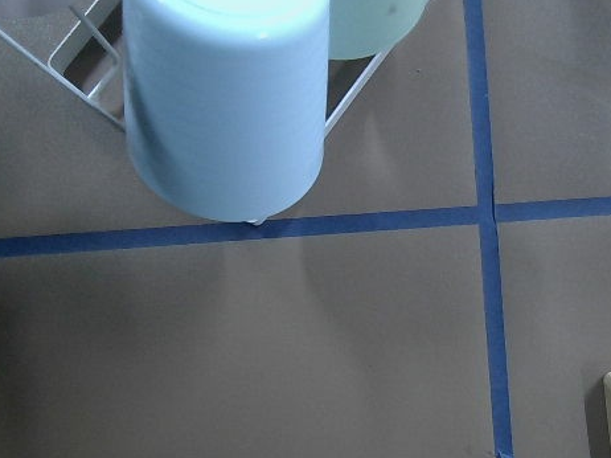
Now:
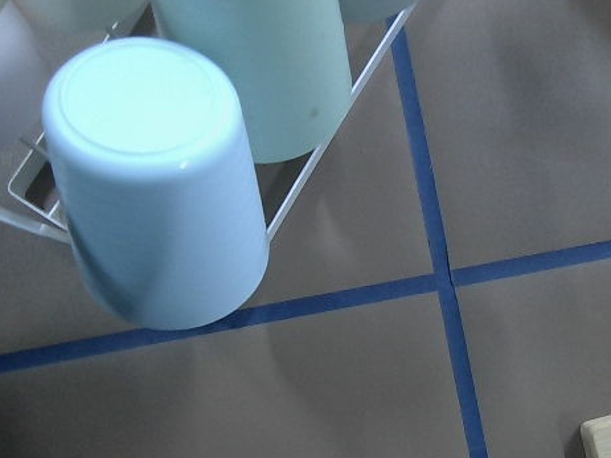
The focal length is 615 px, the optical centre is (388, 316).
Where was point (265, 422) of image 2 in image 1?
[290, 336]
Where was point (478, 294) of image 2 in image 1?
[519, 232]
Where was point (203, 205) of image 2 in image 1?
[278, 83]
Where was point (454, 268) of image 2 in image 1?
[498, 202]
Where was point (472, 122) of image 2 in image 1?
[535, 53]
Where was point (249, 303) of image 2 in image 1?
[287, 213]
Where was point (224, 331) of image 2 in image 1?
[257, 240]
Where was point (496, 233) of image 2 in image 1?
[545, 172]
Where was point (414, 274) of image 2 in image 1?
[457, 204]
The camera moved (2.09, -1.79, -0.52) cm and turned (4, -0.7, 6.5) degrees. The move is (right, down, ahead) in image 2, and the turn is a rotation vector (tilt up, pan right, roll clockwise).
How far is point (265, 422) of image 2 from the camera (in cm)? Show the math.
Same point in image 1: (290, 336)
Lens distortion: small
Corrected for the turn = (290, 336) rotated by (-4, 0.7, -6.5) degrees = (303, 390)
Parallax in x = 303 - 265 = 38 px
Pixels from centre = 303 - 388 = -85 px
Depth = (focal length · move right - pixels from centre · move ahead) / parallax = (615 · 2.09 - (-85) · (-0.52)) / 38 = (1285.35 - 44.2) / 38 = 1241.15 / 38 = 32.7 cm
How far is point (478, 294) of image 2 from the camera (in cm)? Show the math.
Same point in image 1: (519, 232)
Lens distortion: small
Corrected for the turn = (519, 232) rotated by (-4, 0.7, -6.5) degrees = (518, 261)
Parallax in x = 518 - 478 = 40 px
Pixels from centre = 518 - 388 = 130 px
Depth = (focal length · move right - pixels from centre · move ahead) / parallax = (615 · 2.09 - 130 · (-0.52)) / 40 = (1285.35 - (-67.6)) / 40 = 1352.95 / 40 = 33.8 cm
